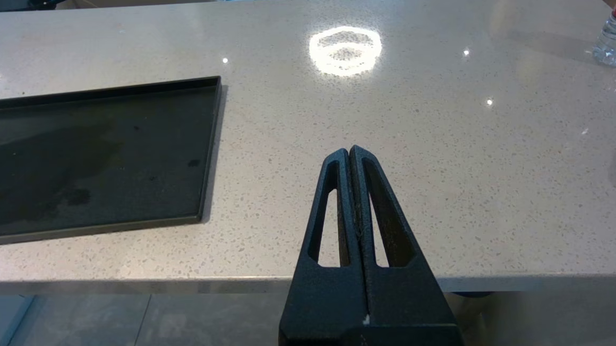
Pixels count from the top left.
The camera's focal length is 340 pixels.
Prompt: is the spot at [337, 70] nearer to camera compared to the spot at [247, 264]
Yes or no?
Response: No

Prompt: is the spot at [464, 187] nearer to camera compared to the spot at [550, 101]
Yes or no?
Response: Yes

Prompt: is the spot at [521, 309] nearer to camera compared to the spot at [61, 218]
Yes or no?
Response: No

